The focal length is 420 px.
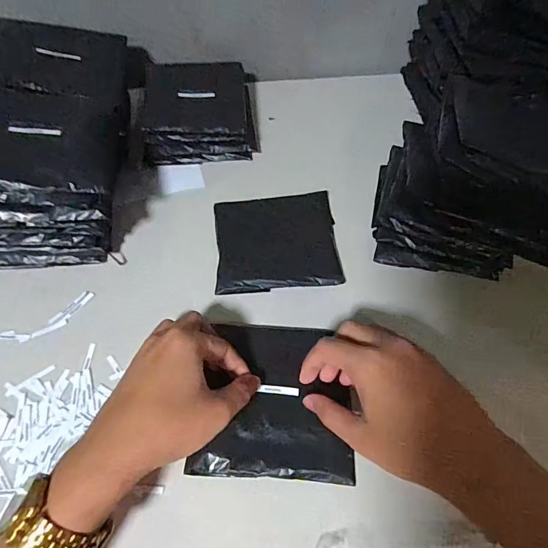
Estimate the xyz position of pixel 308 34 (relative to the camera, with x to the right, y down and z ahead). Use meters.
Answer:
(0.050, -0.342, 0.599)

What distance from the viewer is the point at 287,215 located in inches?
19.08

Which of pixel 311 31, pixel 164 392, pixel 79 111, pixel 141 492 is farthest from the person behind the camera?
pixel 311 31

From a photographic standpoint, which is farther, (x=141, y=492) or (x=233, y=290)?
(x=233, y=290)

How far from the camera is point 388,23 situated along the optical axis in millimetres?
581

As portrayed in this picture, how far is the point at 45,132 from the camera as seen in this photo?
403mm

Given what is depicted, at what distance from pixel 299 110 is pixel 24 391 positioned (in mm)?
516

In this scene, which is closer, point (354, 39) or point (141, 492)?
point (141, 492)

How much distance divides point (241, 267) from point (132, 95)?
0.274 meters

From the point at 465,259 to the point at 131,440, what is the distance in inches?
13.67

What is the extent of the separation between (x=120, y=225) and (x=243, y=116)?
211 mm

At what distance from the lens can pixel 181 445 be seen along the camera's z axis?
0.905 ft

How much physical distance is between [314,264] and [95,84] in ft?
1.094

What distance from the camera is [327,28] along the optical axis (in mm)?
594

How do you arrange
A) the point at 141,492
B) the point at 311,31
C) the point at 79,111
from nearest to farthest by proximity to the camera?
1. the point at 141,492
2. the point at 79,111
3. the point at 311,31

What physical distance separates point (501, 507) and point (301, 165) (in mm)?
508

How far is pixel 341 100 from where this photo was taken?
2.101 feet

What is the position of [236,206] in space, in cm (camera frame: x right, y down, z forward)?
(-4.4, -7.9, 49.0)

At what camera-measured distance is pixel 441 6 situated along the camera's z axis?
0.493 metres

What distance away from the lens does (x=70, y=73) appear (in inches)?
18.71

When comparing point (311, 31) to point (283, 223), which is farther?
point (311, 31)

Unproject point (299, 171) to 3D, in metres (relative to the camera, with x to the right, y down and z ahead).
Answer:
(0.040, -0.158, 0.645)

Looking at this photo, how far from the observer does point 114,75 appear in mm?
508
